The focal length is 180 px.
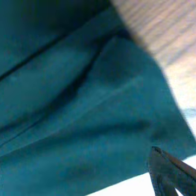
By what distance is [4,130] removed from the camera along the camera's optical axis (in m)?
0.167

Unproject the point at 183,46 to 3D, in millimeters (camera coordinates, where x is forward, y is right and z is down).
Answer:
(153, 68, -42)

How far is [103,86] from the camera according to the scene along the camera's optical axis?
154mm

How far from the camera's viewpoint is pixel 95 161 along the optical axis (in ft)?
0.604

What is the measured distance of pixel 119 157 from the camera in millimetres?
183

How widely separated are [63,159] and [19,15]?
143 millimetres

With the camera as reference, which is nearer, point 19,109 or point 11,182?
point 19,109

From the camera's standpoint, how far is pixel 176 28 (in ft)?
0.488

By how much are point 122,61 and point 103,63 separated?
1.6 centimetres

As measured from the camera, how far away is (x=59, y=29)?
144 millimetres

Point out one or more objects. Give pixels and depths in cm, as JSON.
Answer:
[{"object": "hem", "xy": [151, 66], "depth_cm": 15.4}]

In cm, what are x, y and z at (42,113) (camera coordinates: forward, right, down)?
(16.4, -5.4, 1.5)

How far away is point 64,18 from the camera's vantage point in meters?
0.141

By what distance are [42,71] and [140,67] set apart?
0.276 feet

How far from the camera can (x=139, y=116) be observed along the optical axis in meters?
0.170

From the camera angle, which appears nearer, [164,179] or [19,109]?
[164,179]

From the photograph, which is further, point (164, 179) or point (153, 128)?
point (153, 128)

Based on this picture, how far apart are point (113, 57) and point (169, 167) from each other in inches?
3.80
